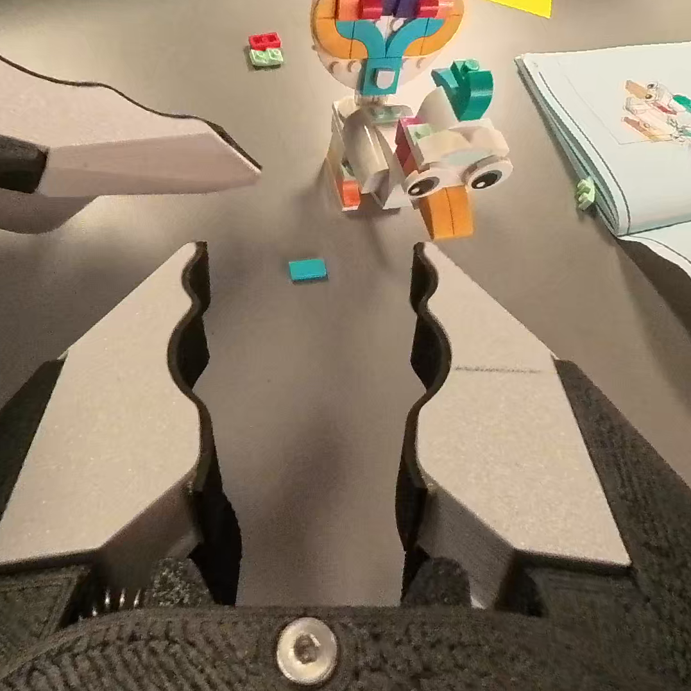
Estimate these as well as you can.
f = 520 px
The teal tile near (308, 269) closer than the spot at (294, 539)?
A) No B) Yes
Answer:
A) No
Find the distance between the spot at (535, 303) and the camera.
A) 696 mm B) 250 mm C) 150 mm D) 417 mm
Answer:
B) 250 mm
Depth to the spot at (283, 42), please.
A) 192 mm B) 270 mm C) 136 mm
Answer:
B) 270 mm
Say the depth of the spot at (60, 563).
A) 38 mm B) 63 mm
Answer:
B) 63 mm
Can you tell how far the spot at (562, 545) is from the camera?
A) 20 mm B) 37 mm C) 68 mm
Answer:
C) 68 mm
